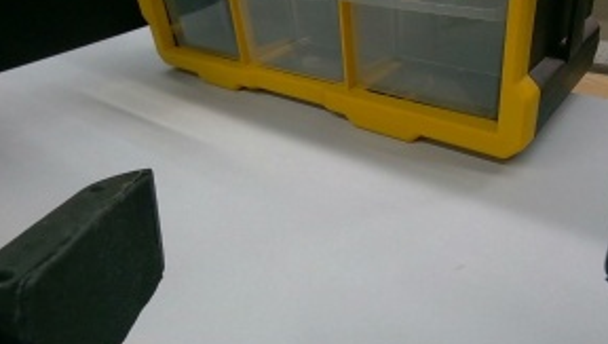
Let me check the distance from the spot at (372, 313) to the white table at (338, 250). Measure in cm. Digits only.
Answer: 4.3
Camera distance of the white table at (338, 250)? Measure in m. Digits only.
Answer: 0.235
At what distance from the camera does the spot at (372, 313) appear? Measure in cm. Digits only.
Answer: 19.9
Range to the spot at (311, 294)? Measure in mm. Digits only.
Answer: 214
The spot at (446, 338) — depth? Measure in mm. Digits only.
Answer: 183
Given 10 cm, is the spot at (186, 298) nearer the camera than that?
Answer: No
